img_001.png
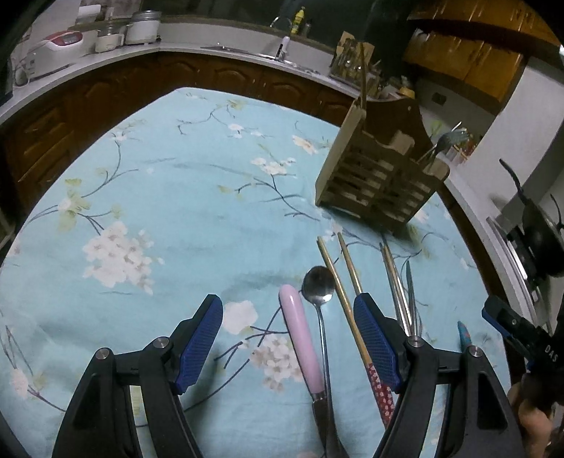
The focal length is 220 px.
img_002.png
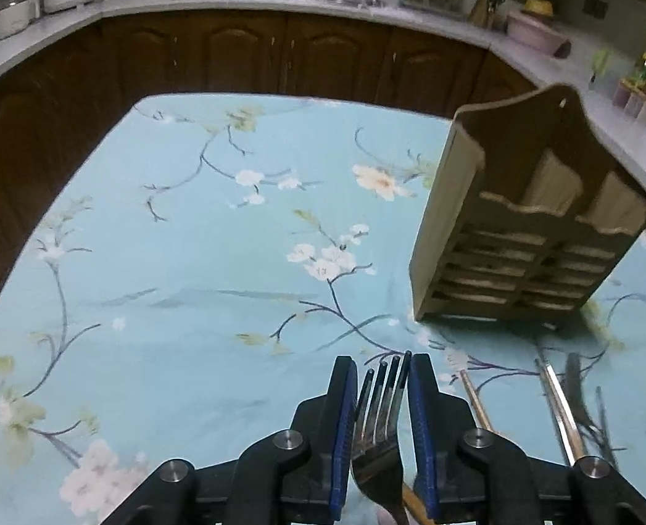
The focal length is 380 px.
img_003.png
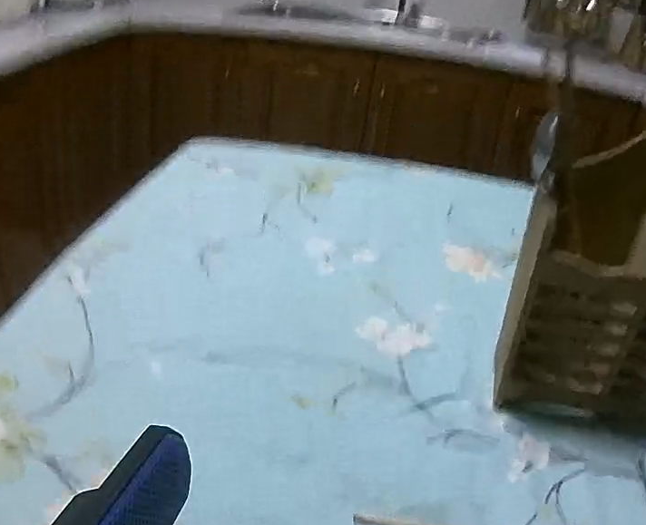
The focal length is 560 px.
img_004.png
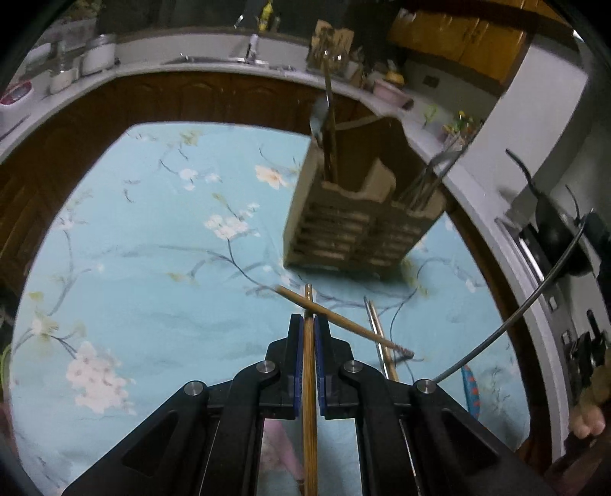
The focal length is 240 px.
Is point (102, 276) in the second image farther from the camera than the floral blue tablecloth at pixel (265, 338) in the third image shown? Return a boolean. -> false
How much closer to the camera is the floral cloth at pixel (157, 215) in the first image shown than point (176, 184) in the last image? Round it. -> 10 cm
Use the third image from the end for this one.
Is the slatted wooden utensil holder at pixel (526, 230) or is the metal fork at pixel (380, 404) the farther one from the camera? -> the slatted wooden utensil holder
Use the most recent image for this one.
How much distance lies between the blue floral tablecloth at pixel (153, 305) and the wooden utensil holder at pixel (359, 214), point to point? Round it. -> 22 cm
